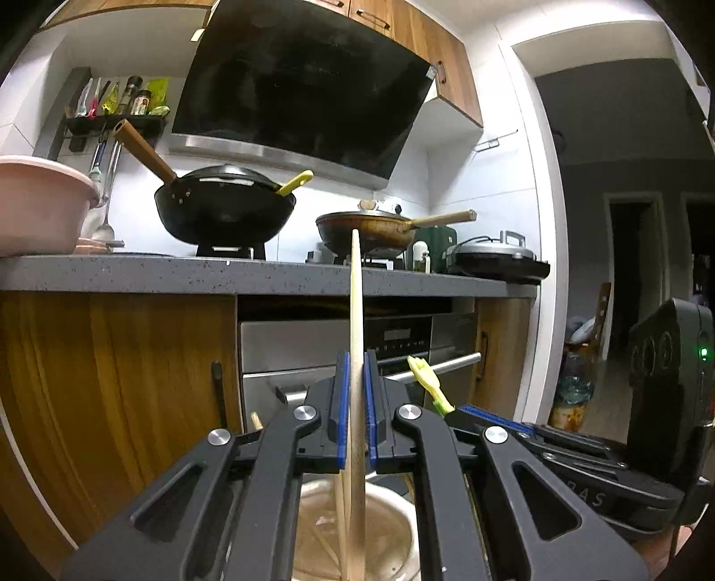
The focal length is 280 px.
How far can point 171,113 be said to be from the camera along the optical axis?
0.630 m

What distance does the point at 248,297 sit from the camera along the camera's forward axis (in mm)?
403

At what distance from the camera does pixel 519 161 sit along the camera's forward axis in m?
0.926

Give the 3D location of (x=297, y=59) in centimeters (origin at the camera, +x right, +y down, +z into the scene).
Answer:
(-19.1, -78.1, 65.9)

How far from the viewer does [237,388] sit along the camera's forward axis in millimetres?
354

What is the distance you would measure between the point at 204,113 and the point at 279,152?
0.320 metres

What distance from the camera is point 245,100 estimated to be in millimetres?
690

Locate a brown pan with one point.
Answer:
(367,228)

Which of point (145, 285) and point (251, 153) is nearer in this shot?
point (145, 285)

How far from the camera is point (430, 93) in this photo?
906mm

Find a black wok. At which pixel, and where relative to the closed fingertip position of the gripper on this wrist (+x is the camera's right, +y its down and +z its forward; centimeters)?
(224,210), offset (-25.8, -19.8, 35.5)

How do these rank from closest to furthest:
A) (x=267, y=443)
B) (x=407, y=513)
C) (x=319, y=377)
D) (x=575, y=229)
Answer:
1. (x=267, y=443)
2. (x=407, y=513)
3. (x=319, y=377)
4. (x=575, y=229)

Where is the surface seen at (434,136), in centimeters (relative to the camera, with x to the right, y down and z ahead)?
(41.1, -81.0, 121.3)

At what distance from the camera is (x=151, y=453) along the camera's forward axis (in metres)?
0.270

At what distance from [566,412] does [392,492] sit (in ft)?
4.945

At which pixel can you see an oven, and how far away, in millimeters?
(402, 344), 534 millimeters

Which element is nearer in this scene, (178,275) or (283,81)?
(178,275)

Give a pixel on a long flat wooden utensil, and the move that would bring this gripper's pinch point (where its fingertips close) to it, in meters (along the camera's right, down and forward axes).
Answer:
[355,313], offset (0.001, -0.024, 0.014)

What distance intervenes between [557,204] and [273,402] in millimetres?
1197

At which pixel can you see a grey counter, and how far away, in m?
(268,273), 0.348 m

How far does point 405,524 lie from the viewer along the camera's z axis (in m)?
0.103

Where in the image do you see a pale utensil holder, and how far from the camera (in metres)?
[393, 510], 0.113 metres

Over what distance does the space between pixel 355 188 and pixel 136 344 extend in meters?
1.041
